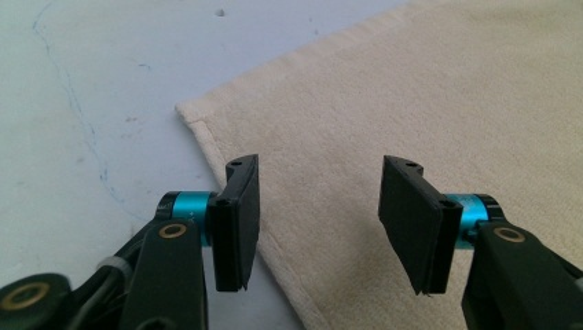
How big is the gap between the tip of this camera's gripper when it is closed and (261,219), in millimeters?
26

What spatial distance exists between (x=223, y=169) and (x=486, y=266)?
9.3 cm

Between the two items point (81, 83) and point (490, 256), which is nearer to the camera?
point (490, 256)

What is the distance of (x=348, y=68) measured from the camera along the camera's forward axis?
0.160 m

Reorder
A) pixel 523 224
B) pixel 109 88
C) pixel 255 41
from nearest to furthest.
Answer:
pixel 523 224
pixel 109 88
pixel 255 41

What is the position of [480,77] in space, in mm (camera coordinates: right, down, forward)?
(107, -48, 165)

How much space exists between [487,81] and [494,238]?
0.442 feet

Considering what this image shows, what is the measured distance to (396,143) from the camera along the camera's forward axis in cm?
13.6

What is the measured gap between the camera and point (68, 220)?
0.352ft

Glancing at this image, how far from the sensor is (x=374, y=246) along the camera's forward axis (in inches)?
4.34

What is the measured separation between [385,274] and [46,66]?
18.1 centimetres

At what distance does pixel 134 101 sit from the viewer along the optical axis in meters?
0.138

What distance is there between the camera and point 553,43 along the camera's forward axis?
0.628 feet

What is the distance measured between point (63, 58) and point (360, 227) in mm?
165

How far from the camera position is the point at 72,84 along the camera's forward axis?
140 millimetres

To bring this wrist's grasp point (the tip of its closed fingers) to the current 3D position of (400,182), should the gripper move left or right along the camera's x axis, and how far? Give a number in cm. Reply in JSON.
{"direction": "right", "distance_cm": 2.1}

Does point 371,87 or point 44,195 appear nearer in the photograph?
point 44,195

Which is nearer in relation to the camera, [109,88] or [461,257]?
[461,257]

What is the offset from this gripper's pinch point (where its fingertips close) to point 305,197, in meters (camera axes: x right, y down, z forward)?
(-0.004, 0.007, 0.006)

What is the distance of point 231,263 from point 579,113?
19.6 cm

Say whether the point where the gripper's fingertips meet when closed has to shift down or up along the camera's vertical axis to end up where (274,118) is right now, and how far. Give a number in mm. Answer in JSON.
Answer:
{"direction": "up", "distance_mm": 28}

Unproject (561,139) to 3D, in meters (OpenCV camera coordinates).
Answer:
(0.134, -0.012, 0.146)

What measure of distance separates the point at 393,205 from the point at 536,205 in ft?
0.273

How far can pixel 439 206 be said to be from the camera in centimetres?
6.8

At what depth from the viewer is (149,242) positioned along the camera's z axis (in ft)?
0.204

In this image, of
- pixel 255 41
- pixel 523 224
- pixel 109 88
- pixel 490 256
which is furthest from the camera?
pixel 255 41

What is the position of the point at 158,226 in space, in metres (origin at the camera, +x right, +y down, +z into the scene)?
(-0.030, 0.014, 0.067)
